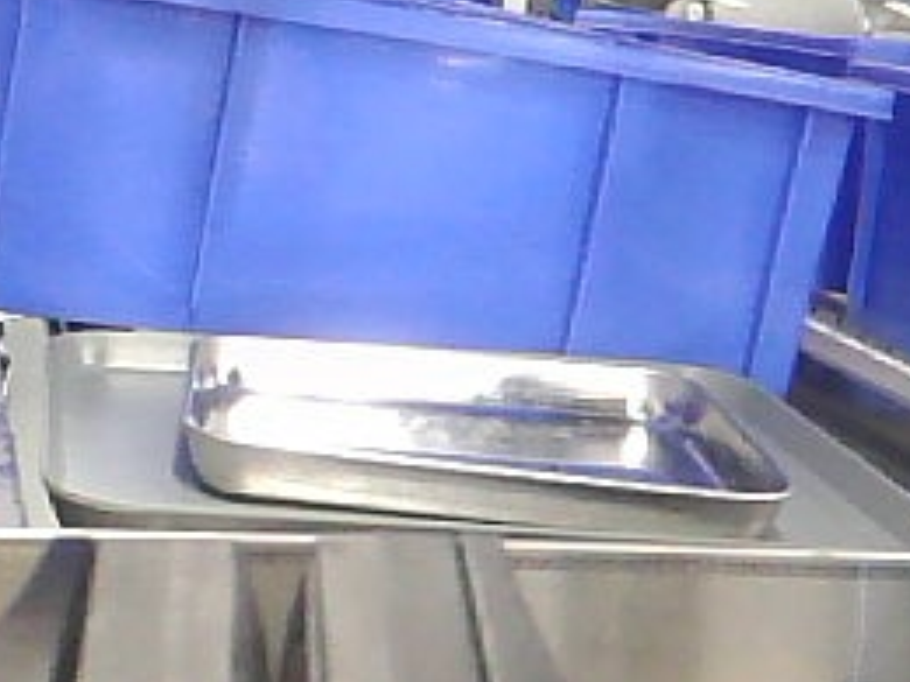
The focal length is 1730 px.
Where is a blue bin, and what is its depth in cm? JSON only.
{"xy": [197, 145], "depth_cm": 82.0}
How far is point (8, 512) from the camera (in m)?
0.57
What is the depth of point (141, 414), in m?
0.70
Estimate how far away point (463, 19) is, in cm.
79.9
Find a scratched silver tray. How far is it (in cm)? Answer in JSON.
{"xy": [344, 396], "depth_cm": 78.5}
